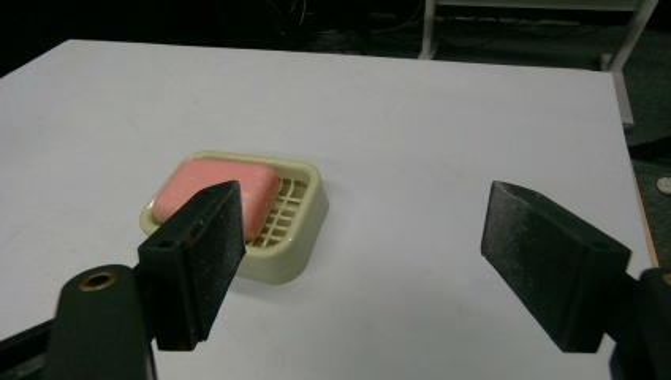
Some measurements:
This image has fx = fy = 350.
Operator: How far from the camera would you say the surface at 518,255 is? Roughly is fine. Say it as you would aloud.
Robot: nine centimetres
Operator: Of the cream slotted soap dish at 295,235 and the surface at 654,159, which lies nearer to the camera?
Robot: the cream slotted soap dish at 295,235
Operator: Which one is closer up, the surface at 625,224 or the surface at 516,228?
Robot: the surface at 516,228
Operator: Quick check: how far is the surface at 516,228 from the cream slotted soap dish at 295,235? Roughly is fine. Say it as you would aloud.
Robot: fifteen centimetres
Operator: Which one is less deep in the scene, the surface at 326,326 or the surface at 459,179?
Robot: the surface at 326,326
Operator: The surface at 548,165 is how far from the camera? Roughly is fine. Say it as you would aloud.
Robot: twenty-seven centimetres
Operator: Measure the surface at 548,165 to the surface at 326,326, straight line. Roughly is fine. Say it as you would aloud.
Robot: twenty-one centimetres
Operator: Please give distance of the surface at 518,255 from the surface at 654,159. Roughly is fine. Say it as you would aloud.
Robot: one hundred forty-one centimetres
